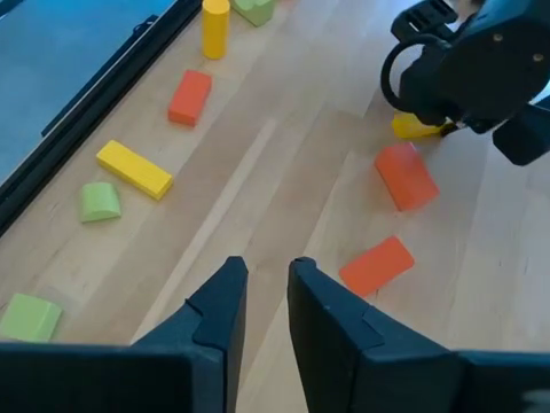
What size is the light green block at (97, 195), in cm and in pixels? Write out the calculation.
True size ~ 3.4 cm
Endpoints: (96, 182), (101, 219)
Size in the image = sqrt((101 - 96)**2 + (219 - 182)**2) = 37 px
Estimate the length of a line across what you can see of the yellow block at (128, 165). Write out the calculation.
True size ~ 7.6 cm
Endpoints: (101, 149), (167, 189)
Size in the image = sqrt((167 - 101)**2 + (189 - 149)**2) = 77 px
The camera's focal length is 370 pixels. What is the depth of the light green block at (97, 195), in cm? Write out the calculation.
Distance from the camera = focal length * true size / size in the image = 370 * 3.4 / 37 = 34.0 cm
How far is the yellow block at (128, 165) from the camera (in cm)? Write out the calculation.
Distance from the camera = focal length * true size / size in the image = 370 * 7.6 / 77 = 36.5 cm
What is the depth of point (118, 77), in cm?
39.5
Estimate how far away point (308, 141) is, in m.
0.40
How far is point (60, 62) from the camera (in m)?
1.48
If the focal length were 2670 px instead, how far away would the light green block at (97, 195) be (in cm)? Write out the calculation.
Distance from the camera = focal length * true size / size in the image = 2670 * 3.4 / 37 = 245.4 cm
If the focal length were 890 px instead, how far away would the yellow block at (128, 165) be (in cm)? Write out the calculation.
Distance from the camera = focal length * true size / size in the image = 890 * 7.6 / 77 = 87.8 cm
